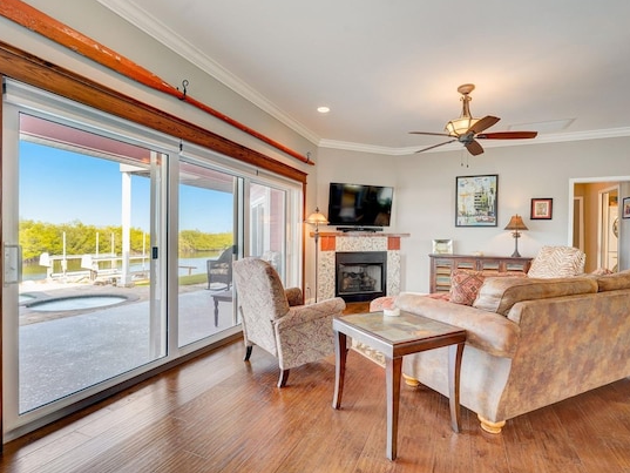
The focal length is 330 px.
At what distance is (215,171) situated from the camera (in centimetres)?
360

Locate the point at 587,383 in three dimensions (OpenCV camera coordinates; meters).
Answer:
(1.93, 1.04, 2.25)

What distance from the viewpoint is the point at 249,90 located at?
12.5 feet

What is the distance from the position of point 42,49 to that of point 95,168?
2.66 ft

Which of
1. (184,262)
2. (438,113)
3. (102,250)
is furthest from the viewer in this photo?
(438,113)

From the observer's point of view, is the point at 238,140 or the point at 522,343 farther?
the point at 238,140

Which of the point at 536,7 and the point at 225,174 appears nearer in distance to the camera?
the point at 536,7

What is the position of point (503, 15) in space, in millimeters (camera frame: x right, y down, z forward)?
(1422, -1655, 2424)

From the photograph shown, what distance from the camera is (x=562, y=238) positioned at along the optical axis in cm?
514

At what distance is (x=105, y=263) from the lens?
8.63 feet

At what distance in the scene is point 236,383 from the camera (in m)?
2.69

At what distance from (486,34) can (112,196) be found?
3306 mm

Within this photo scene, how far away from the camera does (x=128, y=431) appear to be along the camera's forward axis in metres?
2.04

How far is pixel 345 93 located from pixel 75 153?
9.07 feet

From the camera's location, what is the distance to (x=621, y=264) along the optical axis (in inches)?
223

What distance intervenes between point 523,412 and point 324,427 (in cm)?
125

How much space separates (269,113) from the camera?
4275 millimetres

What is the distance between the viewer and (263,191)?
455 cm

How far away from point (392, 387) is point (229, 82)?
3299mm

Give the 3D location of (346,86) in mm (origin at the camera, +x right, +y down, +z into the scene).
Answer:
(364, -1690, 3696)

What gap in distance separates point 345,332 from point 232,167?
2.32 metres

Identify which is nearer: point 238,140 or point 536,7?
point 536,7

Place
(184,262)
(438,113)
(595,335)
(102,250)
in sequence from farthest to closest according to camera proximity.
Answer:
(438,113) → (184,262) → (102,250) → (595,335)
